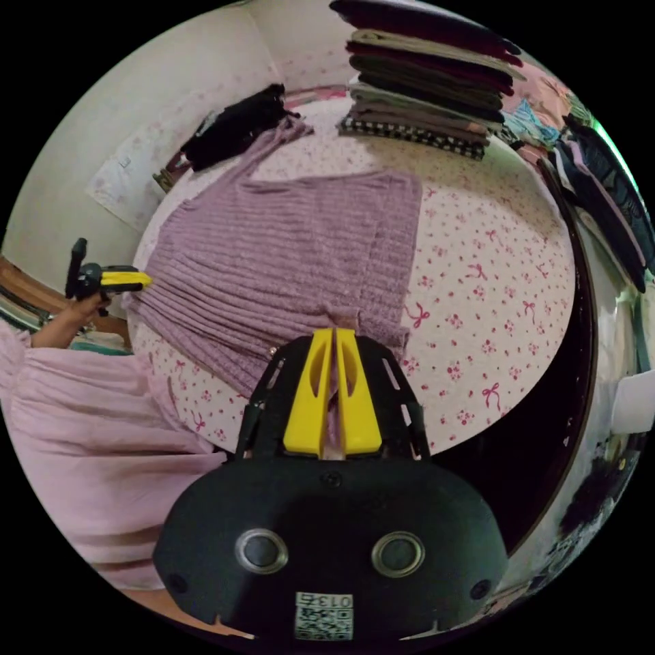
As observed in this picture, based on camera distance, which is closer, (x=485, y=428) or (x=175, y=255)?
(x=485, y=428)

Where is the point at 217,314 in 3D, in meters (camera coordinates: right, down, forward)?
(-0.185, -0.030, 0.287)

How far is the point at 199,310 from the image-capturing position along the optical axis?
0.301m

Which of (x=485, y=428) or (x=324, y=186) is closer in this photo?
(x=485, y=428)

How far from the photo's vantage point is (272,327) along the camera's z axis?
0.257 metres

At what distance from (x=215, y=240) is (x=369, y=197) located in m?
0.319

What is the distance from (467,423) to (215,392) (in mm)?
358

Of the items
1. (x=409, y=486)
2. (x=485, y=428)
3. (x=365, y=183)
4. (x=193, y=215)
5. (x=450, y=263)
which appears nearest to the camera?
(x=409, y=486)

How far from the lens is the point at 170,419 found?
268 mm

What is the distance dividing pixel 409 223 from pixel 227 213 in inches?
15.65

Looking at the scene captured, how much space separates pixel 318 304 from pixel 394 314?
0.323 ft

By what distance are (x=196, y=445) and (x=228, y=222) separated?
44.5 cm

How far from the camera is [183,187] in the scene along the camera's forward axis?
0.529 m

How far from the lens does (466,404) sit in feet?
0.619

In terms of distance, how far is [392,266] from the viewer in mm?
245

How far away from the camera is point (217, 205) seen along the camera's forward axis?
0.393 meters

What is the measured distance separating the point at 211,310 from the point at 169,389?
181mm

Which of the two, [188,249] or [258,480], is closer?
[258,480]

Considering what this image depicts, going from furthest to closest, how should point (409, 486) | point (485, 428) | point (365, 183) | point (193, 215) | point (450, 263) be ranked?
point (193, 215) → point (365, 183) → point (450, 263) → point (485, 428) → point (409, 486)

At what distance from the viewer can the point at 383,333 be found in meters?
0.221

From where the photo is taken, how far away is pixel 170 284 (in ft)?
1.103

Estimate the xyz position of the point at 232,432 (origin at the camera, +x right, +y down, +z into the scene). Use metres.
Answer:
(-0.142, 0.147, 0.241)

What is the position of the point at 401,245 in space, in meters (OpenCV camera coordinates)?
(0.107, -0.128, 0.252)
